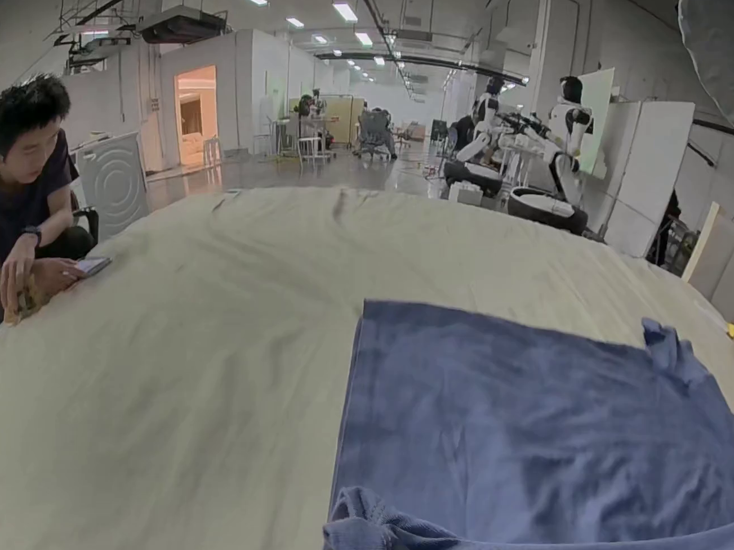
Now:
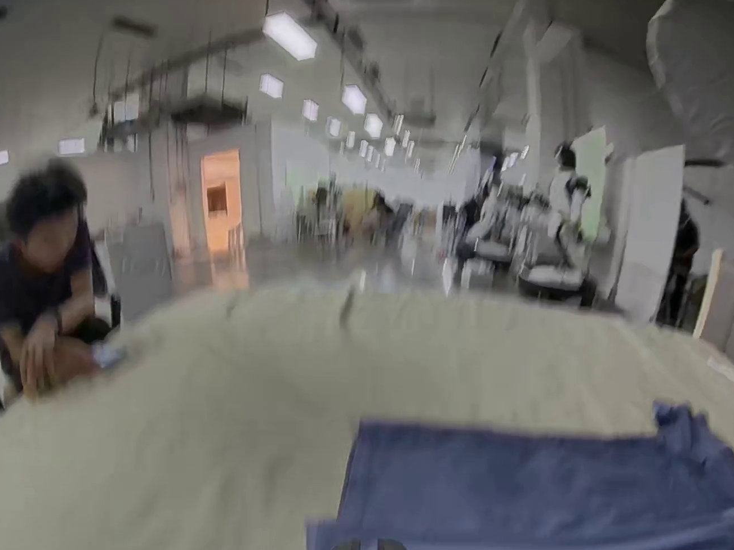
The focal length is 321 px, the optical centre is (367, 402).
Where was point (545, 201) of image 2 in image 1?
[542, 128]
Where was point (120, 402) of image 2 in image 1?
[107, 304]
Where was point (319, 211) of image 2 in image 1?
[300, 122]
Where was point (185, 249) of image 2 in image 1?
[157, 167]
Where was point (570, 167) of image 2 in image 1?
[572, 100]
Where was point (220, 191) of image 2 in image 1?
[195, 105]
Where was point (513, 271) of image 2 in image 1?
[502, 194]
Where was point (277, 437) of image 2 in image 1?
[278, 318]
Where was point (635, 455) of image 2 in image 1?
[625, 362]
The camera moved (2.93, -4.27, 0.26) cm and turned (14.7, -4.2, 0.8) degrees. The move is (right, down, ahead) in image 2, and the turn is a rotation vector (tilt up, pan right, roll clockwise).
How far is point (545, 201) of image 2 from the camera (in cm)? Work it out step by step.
Match in image 1: (542, 128)
Lens distortion: too large to triangulate
Depth by eye ≈ 202.7 cm
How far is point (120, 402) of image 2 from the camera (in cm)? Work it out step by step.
Match in image 1: (107, 304)
Lens distortion: too large to triangulate
Depth by eye ≈ 42.4 cm
